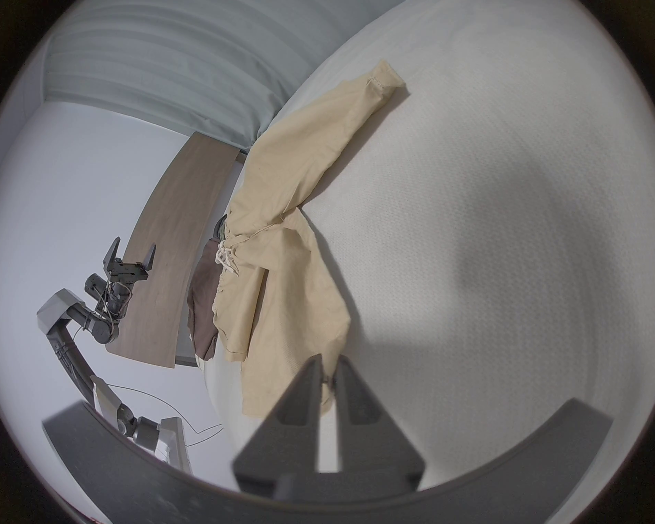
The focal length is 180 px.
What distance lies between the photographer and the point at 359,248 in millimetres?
113

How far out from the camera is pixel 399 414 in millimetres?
63

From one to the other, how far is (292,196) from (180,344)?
1.003 metres

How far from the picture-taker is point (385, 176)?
109 millimetres

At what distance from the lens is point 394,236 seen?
9.5cm

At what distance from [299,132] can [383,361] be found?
25.2 cm

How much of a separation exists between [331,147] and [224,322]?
0.311m

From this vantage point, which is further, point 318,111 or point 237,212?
point 237,212

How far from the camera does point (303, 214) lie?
0.188 m

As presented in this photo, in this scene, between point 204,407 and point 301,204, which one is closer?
point 301,204

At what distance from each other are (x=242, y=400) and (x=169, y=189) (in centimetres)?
120.5

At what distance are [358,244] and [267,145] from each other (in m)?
0.239

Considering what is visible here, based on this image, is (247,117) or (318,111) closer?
(318,111)

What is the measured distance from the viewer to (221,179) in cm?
103.0

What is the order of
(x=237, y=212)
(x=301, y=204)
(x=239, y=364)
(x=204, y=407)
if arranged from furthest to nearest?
(x=204, y=407) → (x=237, y=212) → (x=239, y=364) → (x=301, y=204)

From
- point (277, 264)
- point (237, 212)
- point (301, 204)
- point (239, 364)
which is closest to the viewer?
point (277, 264)

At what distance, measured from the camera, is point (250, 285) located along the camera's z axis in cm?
21.2

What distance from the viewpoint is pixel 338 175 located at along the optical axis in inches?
6.10

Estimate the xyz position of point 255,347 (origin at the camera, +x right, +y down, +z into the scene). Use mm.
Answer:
(-85, 101, 190)

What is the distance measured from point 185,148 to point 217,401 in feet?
4.707

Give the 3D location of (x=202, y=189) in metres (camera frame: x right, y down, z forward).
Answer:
(-0.789, -0.455, 0.935)

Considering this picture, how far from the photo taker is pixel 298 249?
0.146 m

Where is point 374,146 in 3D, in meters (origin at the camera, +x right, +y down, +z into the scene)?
(0.038, -0.093, 0.125)
